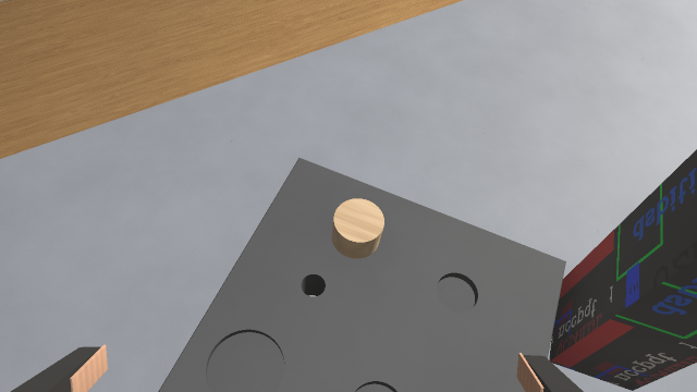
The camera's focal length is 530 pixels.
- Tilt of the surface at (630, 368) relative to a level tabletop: 90°
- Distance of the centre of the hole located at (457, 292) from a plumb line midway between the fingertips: 10 cm
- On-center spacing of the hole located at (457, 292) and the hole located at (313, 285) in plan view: 8 cm
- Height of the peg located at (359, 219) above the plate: 2 cm
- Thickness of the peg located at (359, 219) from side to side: 3 cm
